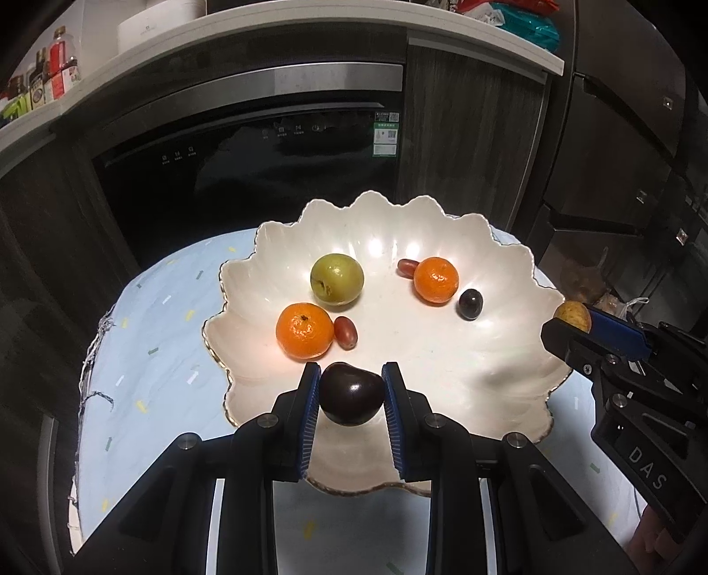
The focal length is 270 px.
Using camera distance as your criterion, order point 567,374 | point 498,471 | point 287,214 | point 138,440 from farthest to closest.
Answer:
point 287,214 > point 138,440 > point 567,374 > point 498,471

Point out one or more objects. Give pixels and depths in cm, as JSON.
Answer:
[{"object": "cloth-covered table", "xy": [145, 354], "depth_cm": 22.0}, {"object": "round brown fruit", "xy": [573, 315], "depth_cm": 10.7}, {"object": "dark purple fruit", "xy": [352, 393], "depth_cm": 10.5}, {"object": "red grape", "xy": [345, 333], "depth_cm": 22.0}, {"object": "white scalloped bowl", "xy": [509, 274], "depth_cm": 23.4}, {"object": "green fruit", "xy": [337, 279], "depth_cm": 22.9}]

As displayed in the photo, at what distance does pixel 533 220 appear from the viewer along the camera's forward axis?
1.723ft

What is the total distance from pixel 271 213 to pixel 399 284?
1.072 ft

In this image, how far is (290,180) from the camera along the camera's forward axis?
44.6 cm

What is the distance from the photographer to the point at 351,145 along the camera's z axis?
414mm

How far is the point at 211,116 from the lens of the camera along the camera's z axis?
32.2cm

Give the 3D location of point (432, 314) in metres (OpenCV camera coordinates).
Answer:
(0.078, 0.014, 0.251)

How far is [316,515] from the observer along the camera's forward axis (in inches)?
5.60

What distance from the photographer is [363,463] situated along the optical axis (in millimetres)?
141

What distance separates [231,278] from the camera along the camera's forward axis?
20.4 cm

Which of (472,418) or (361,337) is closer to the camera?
(472,418)

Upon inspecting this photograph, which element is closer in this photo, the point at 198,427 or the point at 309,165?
the point at 198,427

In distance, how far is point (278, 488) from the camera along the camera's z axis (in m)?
0.154

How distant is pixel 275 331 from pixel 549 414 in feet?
0.670

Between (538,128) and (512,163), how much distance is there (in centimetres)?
11.2

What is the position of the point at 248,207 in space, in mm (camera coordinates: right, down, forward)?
(-191, -173, 467)

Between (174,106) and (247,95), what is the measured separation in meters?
0.125
